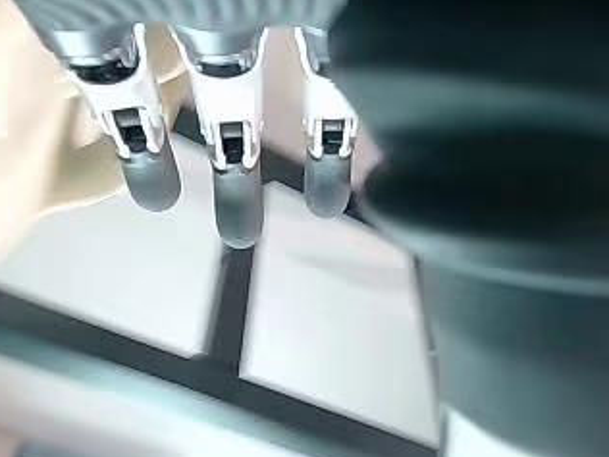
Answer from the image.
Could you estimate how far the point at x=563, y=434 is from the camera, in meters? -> About 0.063 m.
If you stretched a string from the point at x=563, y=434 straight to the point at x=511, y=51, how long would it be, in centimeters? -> 4.0 cm or so.
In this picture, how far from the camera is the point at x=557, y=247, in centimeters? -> 5.6 cm.
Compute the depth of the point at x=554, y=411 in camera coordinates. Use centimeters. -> The camera is 6.3 cm from the point at x=554, y=411.
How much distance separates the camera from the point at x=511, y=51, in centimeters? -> Estimated at 5.3 cm.
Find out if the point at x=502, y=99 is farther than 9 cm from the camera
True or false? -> false
